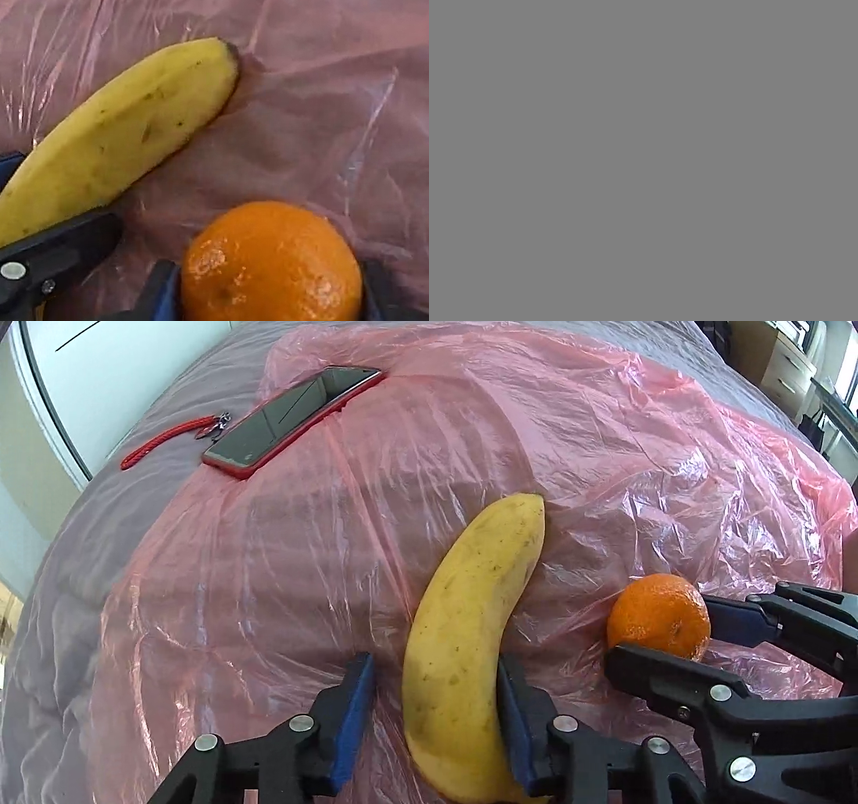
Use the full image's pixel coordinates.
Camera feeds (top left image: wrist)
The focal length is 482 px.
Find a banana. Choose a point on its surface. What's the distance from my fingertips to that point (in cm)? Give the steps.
Where the fingertips would meet: pixel (269, 279), depth ≈ 12.9 cm
Banana: pixel (118, 139), depth ≈ 13.9 cm
Forward = object depth − fingertip depth = 13.9 − 12.9 = 1.0 cm
Right of the fingertips ≈ -4.5 cm
Down from the fingertips ≈ -3.9 cm
Straight-line distance = √(forward² + right² + down²) = √(1.0² + (-4.5)² + (-3.9)²) = 6.0 cm
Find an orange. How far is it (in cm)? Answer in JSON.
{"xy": [272, 293], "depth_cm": 9.5}
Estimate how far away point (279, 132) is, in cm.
13.8
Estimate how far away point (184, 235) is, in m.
0.135
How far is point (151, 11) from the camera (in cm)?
17.4
